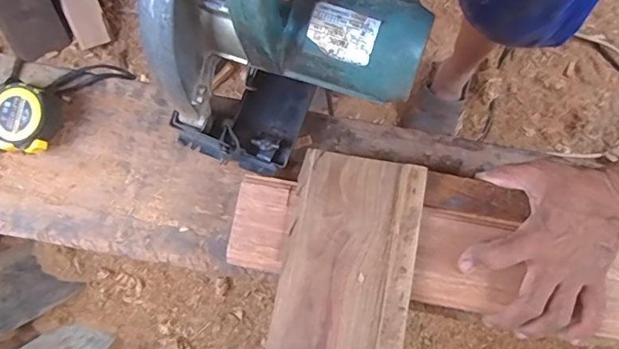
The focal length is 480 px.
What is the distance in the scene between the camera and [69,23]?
1068 mm

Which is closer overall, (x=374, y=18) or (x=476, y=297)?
(x=374, y=18)

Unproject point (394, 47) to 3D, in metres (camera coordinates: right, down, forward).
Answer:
(0.064, -0.095, 0.361)

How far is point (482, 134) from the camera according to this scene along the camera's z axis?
1151 mm

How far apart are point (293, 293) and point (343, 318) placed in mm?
50

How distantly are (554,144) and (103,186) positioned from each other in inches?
40.65

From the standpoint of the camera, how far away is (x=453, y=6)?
1.19 metres

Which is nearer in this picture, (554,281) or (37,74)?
(554,281)

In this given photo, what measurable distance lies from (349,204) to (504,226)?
0.15 m

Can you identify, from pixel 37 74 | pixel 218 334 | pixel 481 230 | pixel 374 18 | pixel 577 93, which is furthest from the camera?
pixel 577 93

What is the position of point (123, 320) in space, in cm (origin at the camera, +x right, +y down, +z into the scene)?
(-35.4, 27.7, 91.3)

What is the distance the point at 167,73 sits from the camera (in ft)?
1.25

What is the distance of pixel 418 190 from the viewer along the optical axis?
0.45 meters

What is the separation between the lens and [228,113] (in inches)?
19.45

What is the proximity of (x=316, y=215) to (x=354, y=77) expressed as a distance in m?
0.14

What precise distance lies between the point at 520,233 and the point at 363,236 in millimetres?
134

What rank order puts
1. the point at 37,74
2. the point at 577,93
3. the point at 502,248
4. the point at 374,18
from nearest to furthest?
the point at 374,18
the point at 502,248
the point at 37,74
the point at 577,93

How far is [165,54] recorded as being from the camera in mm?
367

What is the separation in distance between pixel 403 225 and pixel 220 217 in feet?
0.60

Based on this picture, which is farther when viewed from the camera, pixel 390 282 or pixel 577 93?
pixel 577 93

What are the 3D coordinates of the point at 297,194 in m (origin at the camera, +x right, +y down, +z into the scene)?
(-0.012, 0.019, 0.459)

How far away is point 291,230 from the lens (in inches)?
17.81

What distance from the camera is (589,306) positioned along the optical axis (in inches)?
16.84
